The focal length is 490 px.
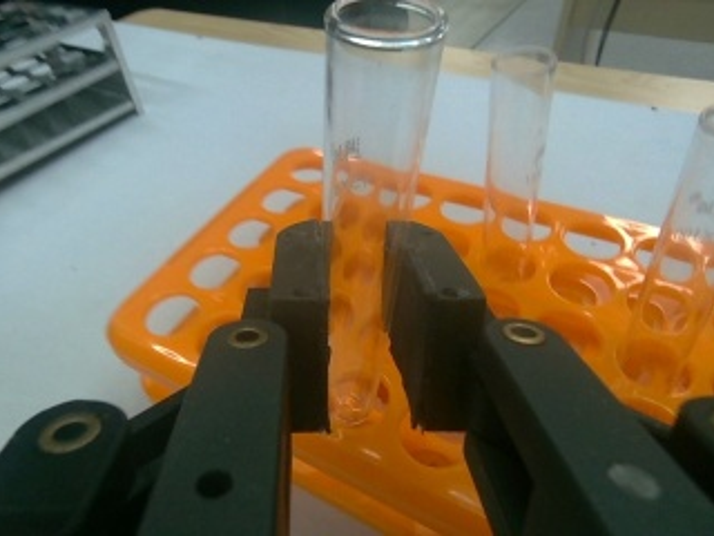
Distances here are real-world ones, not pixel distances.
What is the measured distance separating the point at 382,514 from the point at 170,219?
0.198 meters

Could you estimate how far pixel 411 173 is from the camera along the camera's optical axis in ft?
0.259

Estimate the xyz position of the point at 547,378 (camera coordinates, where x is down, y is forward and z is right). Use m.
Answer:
(0.015, 0.067, 0.025)

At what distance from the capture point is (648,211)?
255 mm

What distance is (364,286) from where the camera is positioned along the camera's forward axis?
0.088 metres

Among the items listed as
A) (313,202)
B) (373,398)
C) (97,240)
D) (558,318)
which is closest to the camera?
(373,398)

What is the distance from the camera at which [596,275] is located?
161mm

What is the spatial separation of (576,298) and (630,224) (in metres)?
0.041

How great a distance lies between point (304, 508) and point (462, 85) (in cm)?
31.3

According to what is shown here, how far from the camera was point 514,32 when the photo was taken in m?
2.291

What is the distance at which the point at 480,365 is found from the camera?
7.7 centimetres

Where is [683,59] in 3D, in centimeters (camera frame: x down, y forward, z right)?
(-54.8, 133.0, 85.3)

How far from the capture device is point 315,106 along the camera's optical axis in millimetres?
356

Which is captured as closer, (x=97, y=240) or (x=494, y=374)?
(x=494, y=374)

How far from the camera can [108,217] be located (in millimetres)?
271

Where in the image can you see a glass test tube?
(373,144)

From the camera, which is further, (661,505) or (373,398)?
(373,398)

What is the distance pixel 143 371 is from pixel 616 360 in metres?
0.138

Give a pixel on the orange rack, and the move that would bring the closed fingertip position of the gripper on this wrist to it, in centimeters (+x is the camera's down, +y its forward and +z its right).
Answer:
[217, 291], offset (0.1, 4.7, -4.7)
